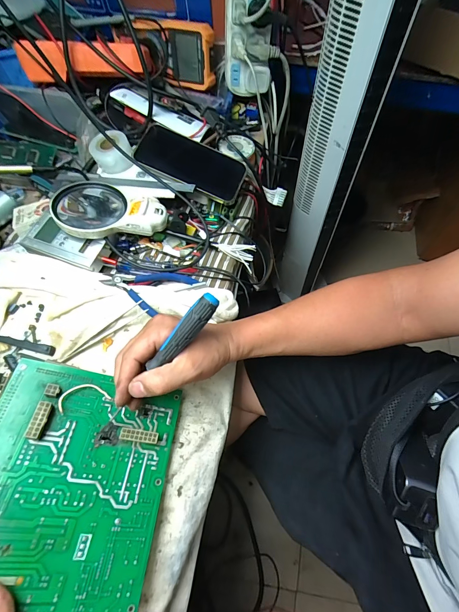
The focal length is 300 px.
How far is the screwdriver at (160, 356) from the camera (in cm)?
28.2
